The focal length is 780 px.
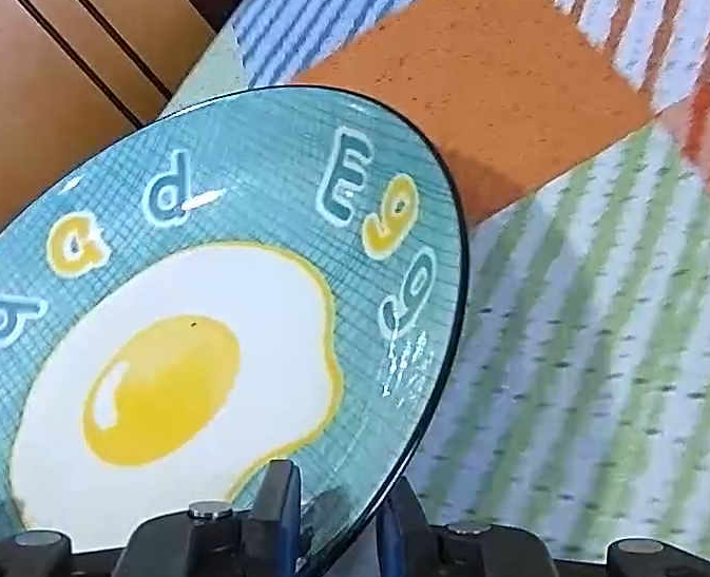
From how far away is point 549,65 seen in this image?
24.4 cm

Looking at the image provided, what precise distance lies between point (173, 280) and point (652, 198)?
135 mm

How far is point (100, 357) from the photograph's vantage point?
22.0 centimetres

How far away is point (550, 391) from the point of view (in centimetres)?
18.2

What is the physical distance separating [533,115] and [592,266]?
62 mm

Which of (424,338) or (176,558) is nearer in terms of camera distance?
(176,558)

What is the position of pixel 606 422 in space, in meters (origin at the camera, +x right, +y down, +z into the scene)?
(0.057, 0.030, 0.170)

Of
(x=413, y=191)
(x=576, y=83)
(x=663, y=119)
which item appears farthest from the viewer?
(x=576, y=83)

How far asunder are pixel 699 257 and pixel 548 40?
0.346 feet

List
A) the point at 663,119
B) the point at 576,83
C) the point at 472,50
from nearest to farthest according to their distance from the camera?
the point at 663,119
the point at 576,83
the point at 472,50

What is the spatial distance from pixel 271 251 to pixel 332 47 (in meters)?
0.134

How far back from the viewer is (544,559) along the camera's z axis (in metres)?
0.087

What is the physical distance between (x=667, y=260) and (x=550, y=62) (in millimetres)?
90

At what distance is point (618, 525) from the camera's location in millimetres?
155

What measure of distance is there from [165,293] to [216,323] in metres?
0.026

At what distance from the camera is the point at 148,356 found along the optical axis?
0.695 feet

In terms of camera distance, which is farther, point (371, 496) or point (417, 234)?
point (417, 234)

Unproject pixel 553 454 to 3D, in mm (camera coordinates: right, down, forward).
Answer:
(45, 37, 173)

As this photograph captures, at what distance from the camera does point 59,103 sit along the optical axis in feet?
1.645

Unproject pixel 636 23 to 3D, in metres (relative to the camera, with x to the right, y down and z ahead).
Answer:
(0.092, -0.086, 0.235)

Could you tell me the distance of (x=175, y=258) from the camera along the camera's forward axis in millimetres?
229

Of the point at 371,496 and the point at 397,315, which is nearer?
the point at 371,496

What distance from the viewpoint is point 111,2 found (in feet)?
1.645
